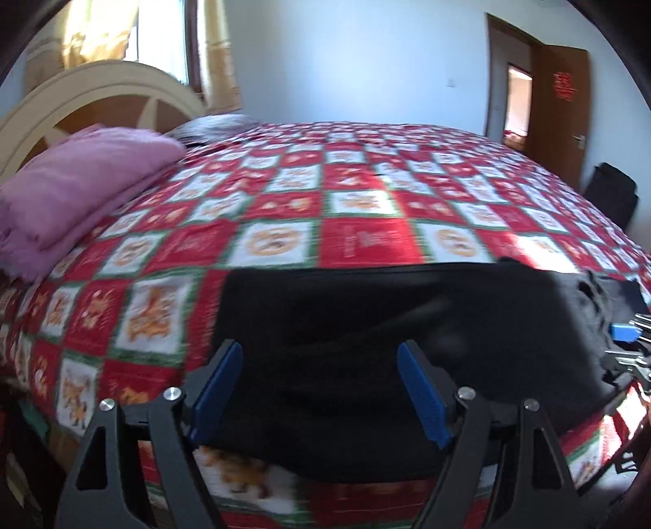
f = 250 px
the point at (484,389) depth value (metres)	0.121
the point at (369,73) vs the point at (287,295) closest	point at (287,295)
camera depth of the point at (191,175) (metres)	0.489
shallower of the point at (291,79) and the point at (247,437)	point at (247,437)
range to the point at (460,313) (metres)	0.157
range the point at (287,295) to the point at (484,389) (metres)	0.147
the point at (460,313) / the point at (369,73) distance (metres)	2.381
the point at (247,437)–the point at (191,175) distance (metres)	0.560
